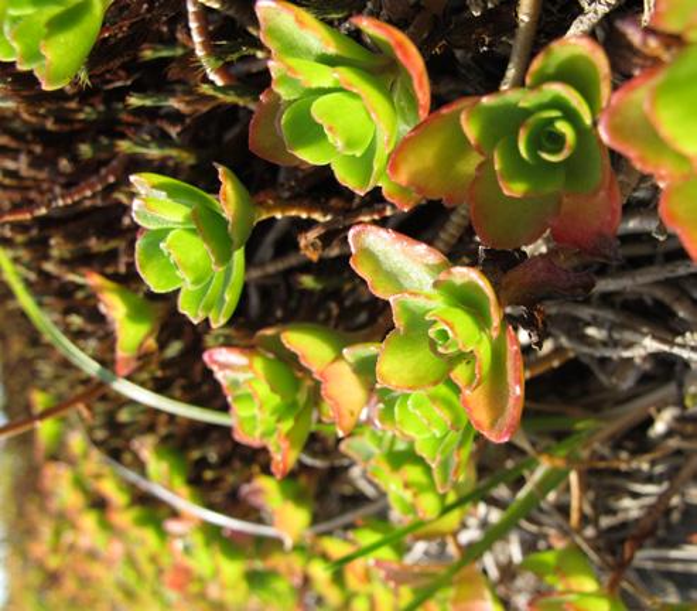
Q: What does the red-edged leaf at (499,391) measure across?
A. 1cm
B. 2cm
C. 3cm
A: A
Q: For my lab report, what is the width of the leaf rosette at (525,156)?
A: 3cm.
Q: From the leaf rosette at (525,156), how far is the red-edged leaf at (499,391)?
A. 4cm
B. 2cm
C. 10cm
D. 6cm
A: A
Q: Can you tell how far the red-edged leaf at (499,391) is from the camera?
A. 36cm
B. 18cm
A: B
